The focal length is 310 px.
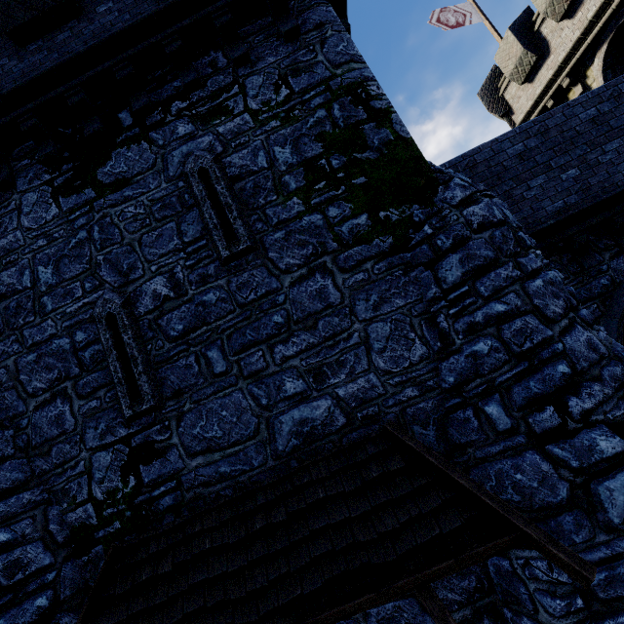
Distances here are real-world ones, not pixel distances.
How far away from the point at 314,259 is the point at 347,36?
424cm

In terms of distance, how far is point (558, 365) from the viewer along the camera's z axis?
3855 millimetres

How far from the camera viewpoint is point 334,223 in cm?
496

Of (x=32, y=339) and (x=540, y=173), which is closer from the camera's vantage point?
(x=32, y=339)

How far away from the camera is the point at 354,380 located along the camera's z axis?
4.52m

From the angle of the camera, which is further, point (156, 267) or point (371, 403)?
point (156, 267)

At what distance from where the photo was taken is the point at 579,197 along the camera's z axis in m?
7.24

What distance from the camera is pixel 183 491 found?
15.0 feet

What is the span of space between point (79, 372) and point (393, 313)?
5.13 metres

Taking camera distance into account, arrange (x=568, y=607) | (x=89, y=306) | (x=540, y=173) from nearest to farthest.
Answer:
1. (x=568, y=607)
2. (x=89, y=306)
3. (x=540, y=173)

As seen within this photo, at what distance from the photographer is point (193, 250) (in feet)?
17.1

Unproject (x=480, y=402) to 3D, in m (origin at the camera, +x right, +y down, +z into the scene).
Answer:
(2.19, 1.17, 4.06)

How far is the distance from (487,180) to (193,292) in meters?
7.29

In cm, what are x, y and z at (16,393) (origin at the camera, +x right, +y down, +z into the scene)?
(-493, 136, 520)

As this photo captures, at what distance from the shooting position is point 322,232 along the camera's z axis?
496cm

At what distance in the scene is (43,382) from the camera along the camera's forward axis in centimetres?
517

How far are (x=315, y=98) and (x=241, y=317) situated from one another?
3.96 m

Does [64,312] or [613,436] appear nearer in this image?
[613,436]

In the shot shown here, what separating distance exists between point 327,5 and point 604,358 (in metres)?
7.37

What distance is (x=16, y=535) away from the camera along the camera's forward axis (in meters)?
4.49

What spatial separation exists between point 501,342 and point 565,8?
1403cm

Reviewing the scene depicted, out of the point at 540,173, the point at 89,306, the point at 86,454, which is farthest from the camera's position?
the point at 540,173

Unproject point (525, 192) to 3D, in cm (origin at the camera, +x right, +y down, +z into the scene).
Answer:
(507, -284, 743)
